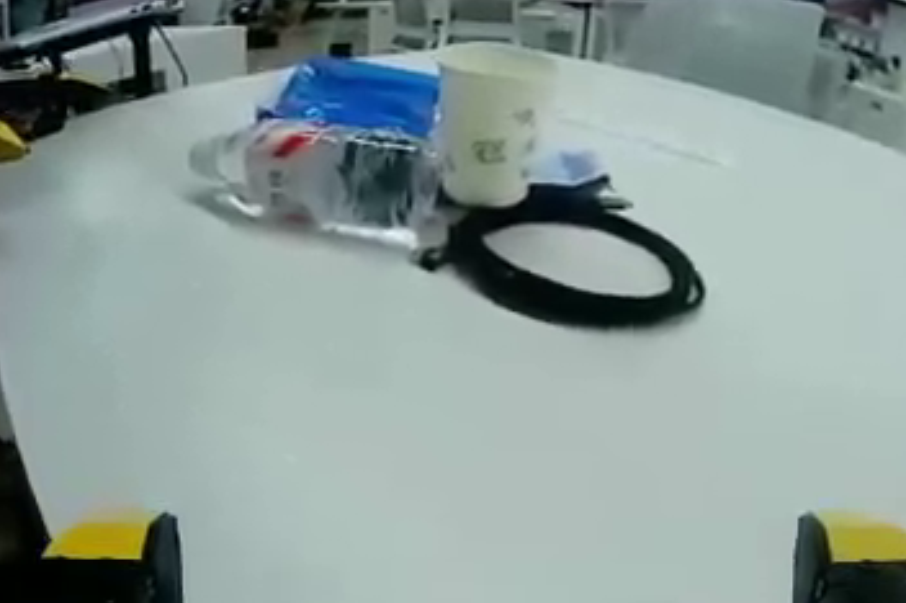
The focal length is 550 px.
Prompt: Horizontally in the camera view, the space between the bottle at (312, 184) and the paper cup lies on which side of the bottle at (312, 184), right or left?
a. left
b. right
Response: b. right

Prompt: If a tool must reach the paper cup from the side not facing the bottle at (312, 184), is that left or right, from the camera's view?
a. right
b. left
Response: a. right

